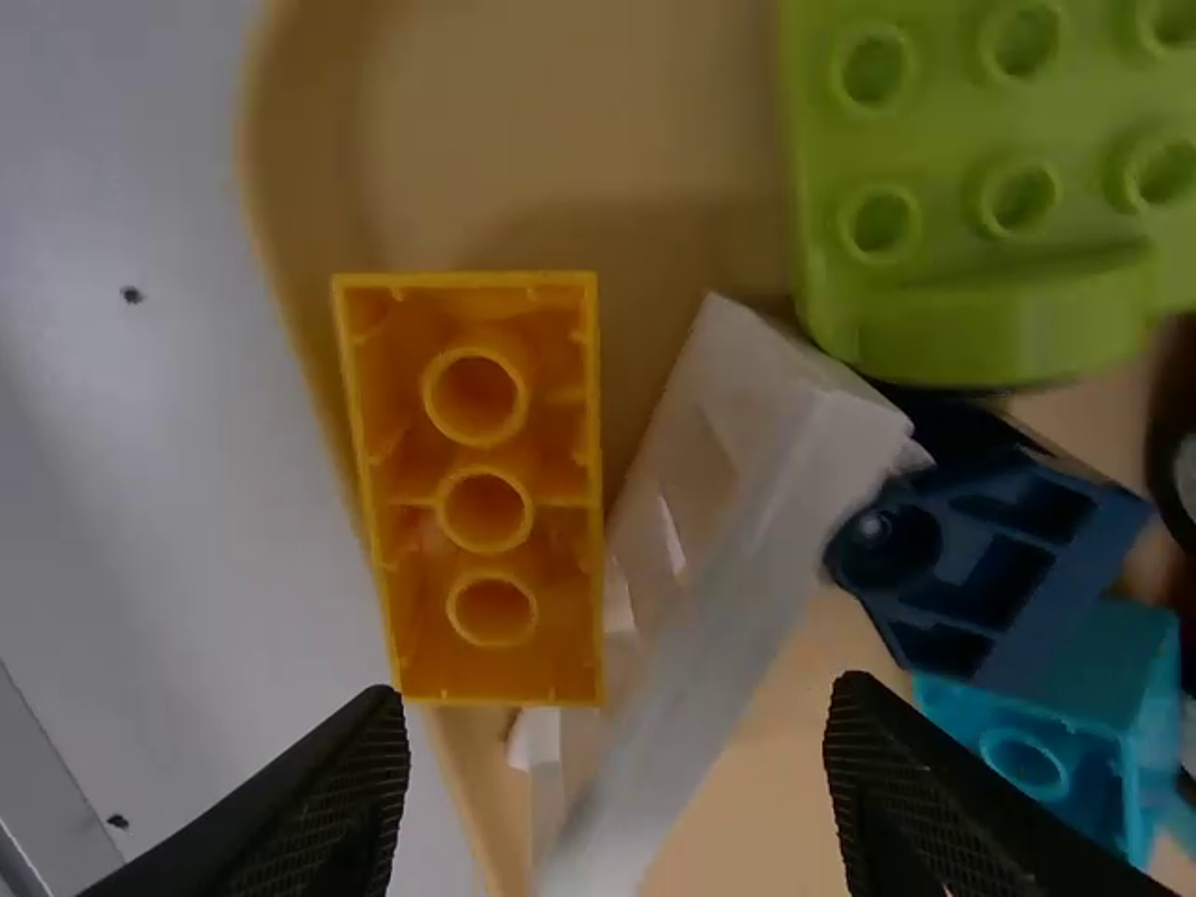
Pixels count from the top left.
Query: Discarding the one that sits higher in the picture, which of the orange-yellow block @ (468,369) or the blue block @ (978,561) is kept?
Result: the blue block
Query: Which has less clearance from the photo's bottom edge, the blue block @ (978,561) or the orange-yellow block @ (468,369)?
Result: the blue block
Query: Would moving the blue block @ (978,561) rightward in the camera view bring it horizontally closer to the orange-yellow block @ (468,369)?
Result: no
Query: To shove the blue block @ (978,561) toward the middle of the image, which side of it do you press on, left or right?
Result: right
